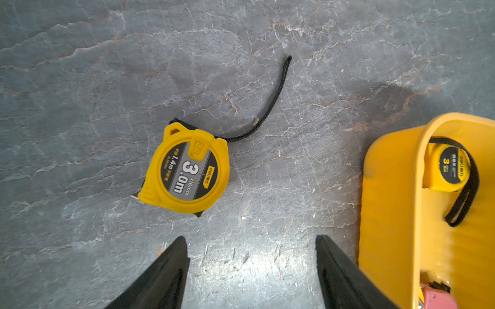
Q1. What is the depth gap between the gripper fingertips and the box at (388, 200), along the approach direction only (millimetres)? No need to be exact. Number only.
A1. 59

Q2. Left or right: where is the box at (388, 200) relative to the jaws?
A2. right

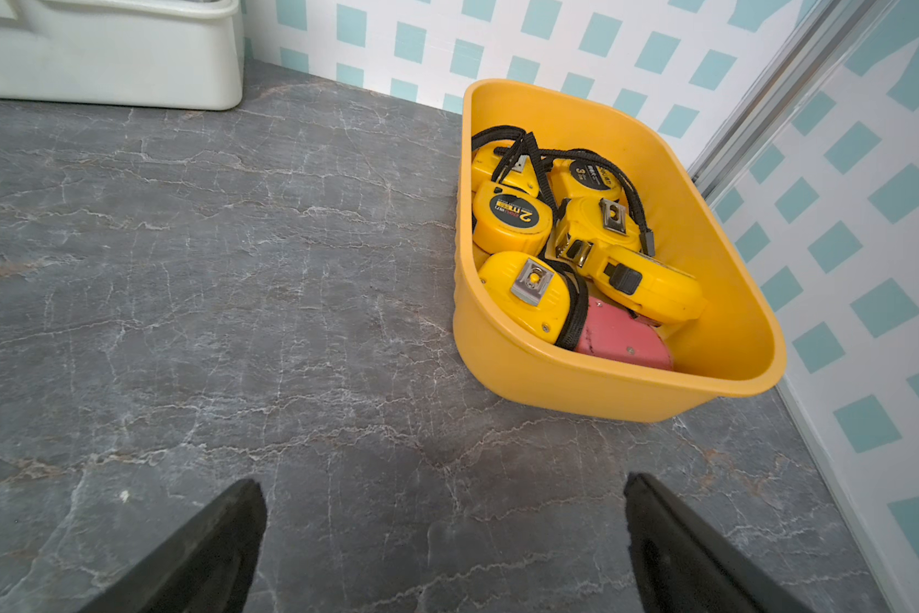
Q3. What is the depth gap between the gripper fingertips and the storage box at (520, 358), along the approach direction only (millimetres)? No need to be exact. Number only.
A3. 69

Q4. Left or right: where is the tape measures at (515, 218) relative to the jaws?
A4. right

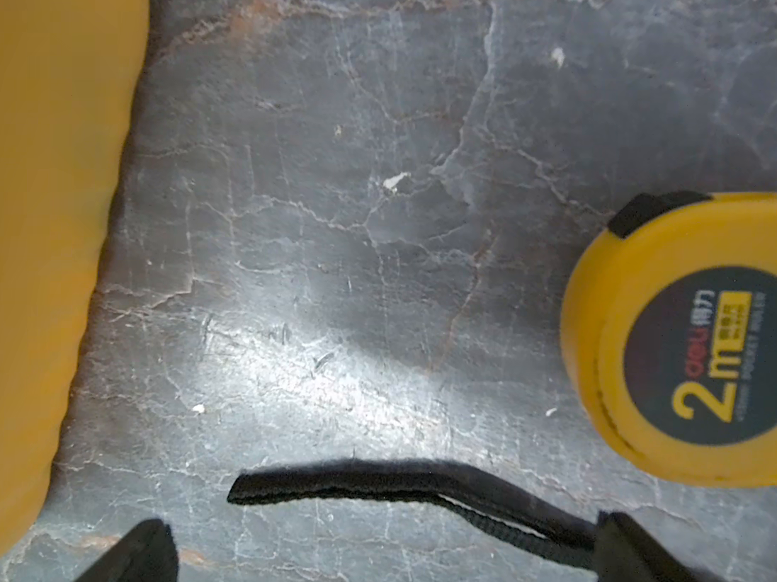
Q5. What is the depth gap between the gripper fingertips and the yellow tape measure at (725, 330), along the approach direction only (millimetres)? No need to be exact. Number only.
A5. 19

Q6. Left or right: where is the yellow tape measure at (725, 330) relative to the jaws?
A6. right

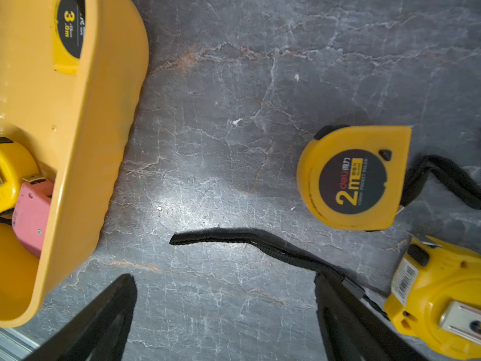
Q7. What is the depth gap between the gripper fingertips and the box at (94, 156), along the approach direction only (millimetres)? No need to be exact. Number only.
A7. 55

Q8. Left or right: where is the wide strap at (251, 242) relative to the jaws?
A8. right

